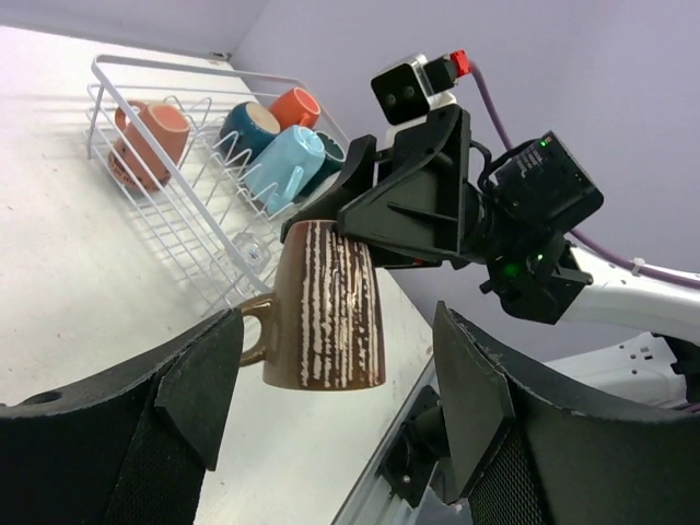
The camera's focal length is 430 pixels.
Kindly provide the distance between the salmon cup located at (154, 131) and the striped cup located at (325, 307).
34.1 cm.

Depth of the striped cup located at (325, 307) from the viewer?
20.8 cm.

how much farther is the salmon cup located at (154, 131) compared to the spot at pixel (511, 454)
35.5 cm.

